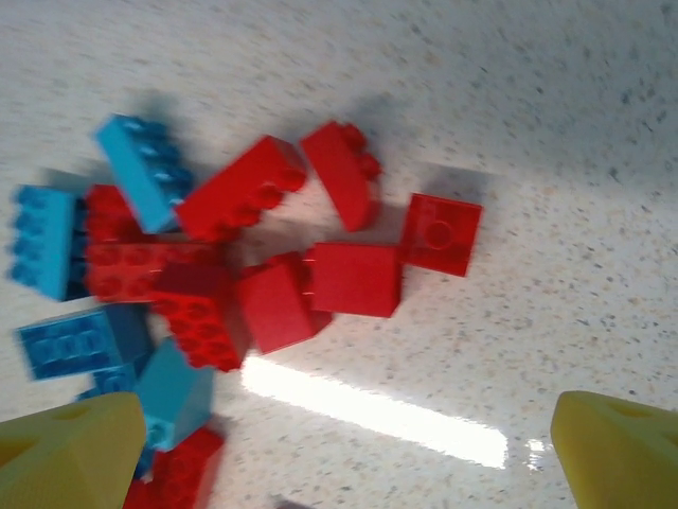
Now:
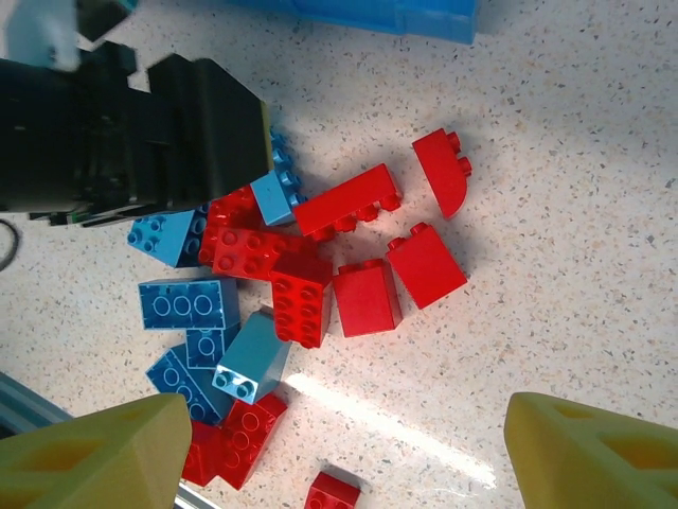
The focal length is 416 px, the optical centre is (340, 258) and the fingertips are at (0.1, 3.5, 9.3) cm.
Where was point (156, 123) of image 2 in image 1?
out of view
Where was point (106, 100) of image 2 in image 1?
out of view
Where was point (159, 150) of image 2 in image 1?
out of view
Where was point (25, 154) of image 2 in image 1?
out of view
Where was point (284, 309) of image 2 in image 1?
[182, 332]
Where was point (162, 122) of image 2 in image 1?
out of view
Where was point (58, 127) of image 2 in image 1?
out of view
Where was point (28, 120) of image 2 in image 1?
out of view
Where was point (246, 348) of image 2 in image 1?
[154, 383]
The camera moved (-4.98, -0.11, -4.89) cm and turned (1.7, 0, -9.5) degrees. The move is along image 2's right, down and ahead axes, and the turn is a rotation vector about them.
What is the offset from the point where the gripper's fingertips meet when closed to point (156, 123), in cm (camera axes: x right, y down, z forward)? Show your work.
Same point in image 1: out of view, so can't triangulate
Depth by eye: about 15.9 cm
Right of the camera = (x - centre x) * depth / focal length = (156 - 340) * 15.9 / 416 = -7.0 cm
Down from the camera = (y - centre y) * depth / focal length = (123 - 258) * 15.9 / 416 = -5.2 cm
Offset = (right, down, depth) - fingertips = (-7.0, -5.2, 15.9) - (0.1, 3.5, 9.3) = (-7.1, -8.7, 6.6) cm
Between the fingers? no
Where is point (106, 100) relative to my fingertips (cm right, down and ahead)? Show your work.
Same point in image 1: out of view, so can't triangulate
Depth by eye: about 14.8 cm
Right of the camera = (x - centre x) * depth / focal length = (106 - 340) * 14.8 / 416 = -8.3 cm
Down from the camera = (y - centre y) * depth / focal length = (100 - 258) * 14.8 / 416 = -5.6 cm
Offset = (right, down, depth) - fingertips = (-8.3, -5.6, 14.8) - (0.1, 3.5, 9.3) = (-8.4, -9.1, 5.5) cm
Between the fingers? no
